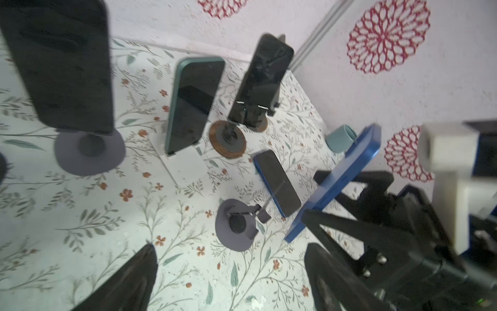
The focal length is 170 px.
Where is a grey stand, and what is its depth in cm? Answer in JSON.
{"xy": [88, 154], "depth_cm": 25.1}
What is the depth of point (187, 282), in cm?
24.2
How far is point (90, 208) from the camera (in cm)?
22.8
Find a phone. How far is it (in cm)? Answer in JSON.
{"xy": [199, 72], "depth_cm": 19.9}
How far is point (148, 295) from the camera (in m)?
0.08
